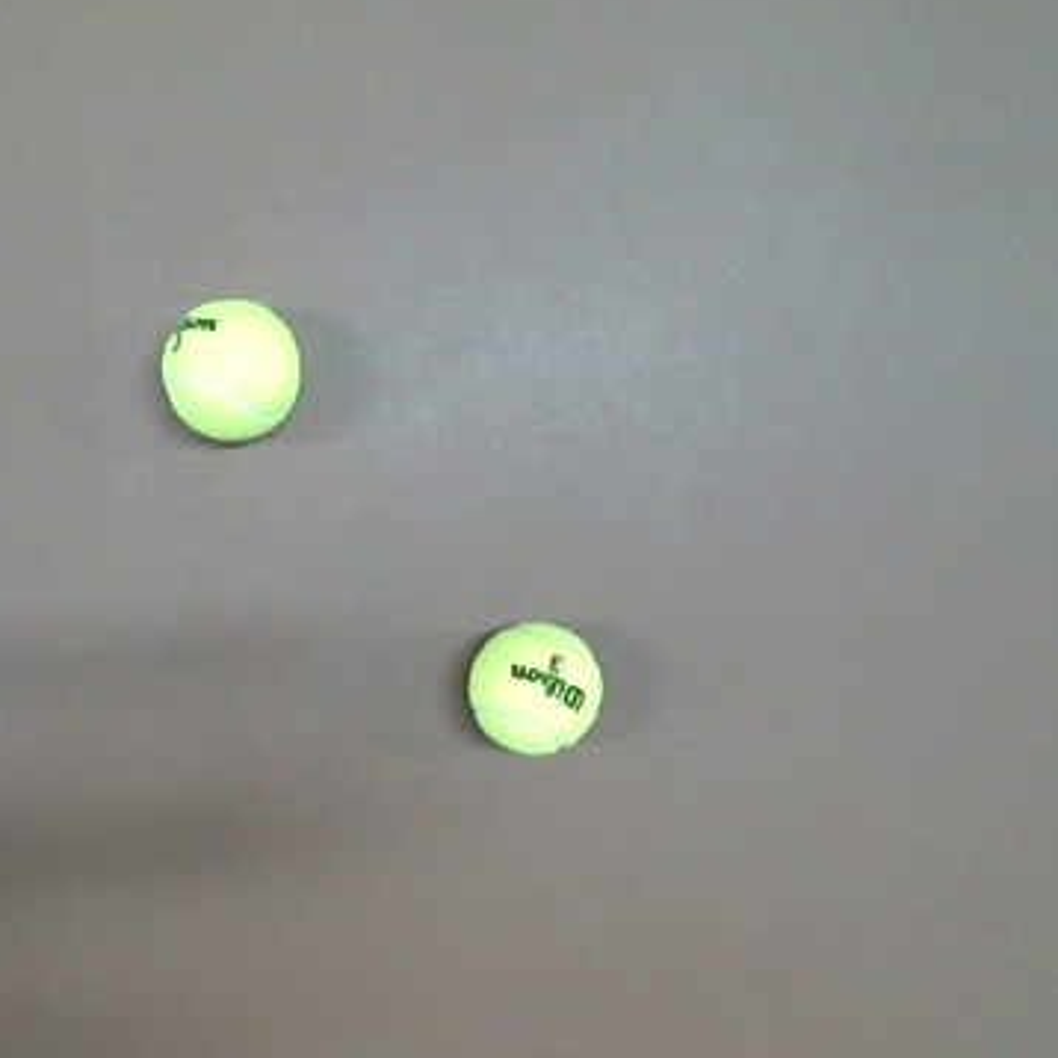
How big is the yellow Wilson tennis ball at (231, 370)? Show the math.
True span ≈ 6.6 cm
Endpoints: (231, 299), (231, 441)
Span in the image = 441 - 299 = 142 px
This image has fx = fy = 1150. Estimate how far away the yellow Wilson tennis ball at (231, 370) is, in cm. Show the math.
Distance from the camera = focal length × true span / span in the image = 1150 × 6.6 / 142 = 53.5 cm
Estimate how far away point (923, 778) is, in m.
0.643
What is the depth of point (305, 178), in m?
0.581
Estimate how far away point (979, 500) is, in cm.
61.5
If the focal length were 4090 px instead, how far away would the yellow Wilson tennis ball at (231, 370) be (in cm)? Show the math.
Distance from the camera = focal length × true span / span in the image = 4090 × 6.6 / 142 = 190.1 cm
